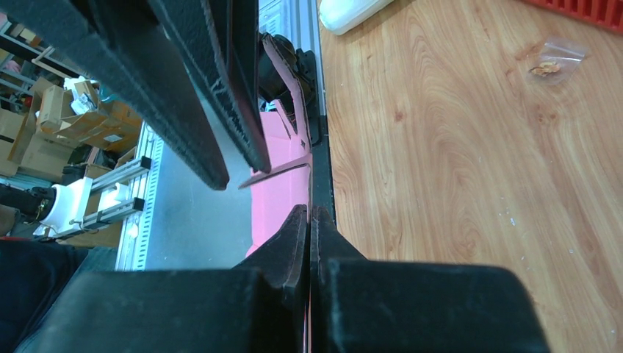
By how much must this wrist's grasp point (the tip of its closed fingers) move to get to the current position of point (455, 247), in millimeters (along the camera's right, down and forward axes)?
(173, 65, 208)

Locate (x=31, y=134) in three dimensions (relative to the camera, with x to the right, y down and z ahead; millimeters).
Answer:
(-2603, -380, 2932)

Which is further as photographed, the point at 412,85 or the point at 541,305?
the point at 412,85

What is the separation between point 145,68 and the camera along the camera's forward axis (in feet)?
0.312

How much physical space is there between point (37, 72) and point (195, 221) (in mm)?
4160

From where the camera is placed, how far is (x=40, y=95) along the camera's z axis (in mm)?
3121

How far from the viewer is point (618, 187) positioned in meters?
0.296

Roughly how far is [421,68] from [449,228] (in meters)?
0.235

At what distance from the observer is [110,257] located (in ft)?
3.046

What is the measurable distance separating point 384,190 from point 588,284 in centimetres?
22.3

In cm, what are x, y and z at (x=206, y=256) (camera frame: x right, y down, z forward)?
(-18.7, 15.0, 57.7)

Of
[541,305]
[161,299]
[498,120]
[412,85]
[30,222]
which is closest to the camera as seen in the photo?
[161,299]

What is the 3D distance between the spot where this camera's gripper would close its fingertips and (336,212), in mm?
315

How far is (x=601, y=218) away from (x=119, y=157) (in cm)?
325.6

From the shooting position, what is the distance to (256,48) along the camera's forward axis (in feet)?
0.430

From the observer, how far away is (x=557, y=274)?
0.985 feet

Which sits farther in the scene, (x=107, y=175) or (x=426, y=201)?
(x=107, y=175)

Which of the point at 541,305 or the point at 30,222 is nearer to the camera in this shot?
the point at 541,305

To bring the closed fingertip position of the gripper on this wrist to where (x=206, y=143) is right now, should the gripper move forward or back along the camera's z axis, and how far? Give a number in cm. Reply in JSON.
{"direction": "back", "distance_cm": 3.6}

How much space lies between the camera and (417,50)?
18.48 inches

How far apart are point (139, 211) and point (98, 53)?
75.6cm

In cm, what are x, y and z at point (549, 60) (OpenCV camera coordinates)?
(28.0, -13.2, 36.2)

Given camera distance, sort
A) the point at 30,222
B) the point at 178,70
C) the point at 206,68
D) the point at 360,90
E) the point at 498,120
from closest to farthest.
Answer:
the point at 206,68
the point at 178,70
the point at 498,120
the point at 360,90
the point at 30,222

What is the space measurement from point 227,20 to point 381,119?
38.6 centimetres

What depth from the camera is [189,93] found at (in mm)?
119

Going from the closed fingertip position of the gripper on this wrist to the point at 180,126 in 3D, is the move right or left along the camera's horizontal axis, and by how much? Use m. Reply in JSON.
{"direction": "left", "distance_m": 0.036}

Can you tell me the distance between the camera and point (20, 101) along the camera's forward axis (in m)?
3.277
